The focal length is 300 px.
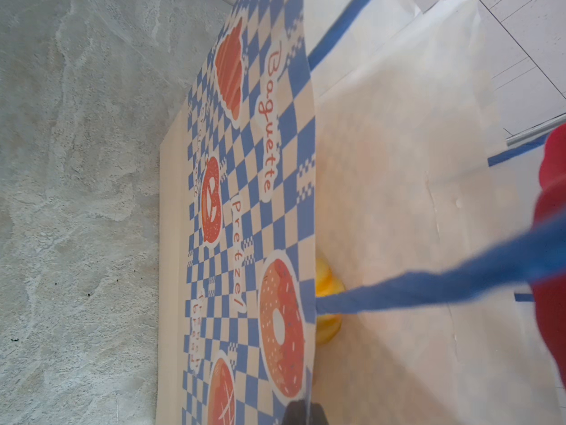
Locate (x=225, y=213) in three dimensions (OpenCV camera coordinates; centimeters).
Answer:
(-2.9, 0.1, 15.7)

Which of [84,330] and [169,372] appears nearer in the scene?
[169,372]

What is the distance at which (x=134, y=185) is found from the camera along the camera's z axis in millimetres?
329

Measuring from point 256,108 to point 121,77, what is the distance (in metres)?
0.29

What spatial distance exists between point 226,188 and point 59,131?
0.24 meters

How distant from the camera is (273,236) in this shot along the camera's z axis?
4.35 inches

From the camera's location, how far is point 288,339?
0.10 meters

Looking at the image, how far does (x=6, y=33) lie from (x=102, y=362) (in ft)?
0.96

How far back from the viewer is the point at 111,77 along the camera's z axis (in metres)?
0.34

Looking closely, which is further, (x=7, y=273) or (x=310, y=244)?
(x=7, y=273)

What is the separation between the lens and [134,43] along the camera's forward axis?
367 mm

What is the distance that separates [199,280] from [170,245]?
3.90 inches

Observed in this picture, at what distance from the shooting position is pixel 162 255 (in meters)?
0.30

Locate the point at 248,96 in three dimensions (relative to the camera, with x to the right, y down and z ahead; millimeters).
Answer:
(-15, -47, 139)

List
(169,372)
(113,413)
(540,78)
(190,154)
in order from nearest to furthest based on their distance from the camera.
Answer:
(190,154) < (169,372) < (113,413) < (540,78)

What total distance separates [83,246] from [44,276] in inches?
1.44

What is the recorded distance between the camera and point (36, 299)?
26.8 centimetres

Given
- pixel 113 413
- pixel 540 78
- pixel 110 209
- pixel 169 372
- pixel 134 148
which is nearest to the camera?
pixel 169 372

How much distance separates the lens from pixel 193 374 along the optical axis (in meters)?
0.19

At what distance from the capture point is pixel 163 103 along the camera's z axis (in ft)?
1.20

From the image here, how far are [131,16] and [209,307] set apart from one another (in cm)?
35.1

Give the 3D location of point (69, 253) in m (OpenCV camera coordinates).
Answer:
(-0.192, 0.036, 0.288)

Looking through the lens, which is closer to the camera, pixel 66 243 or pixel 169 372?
pixel 169 372
